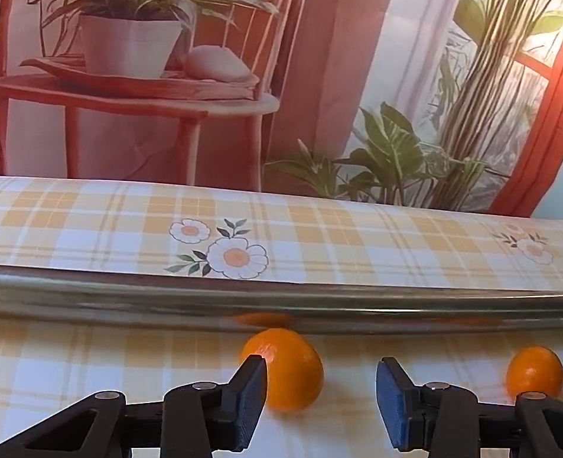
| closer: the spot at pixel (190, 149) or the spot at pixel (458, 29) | the spot at pixel (458, 29) |
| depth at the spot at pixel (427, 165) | 66.6 centimeters |
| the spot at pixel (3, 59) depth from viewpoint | 51.2 centimeters |
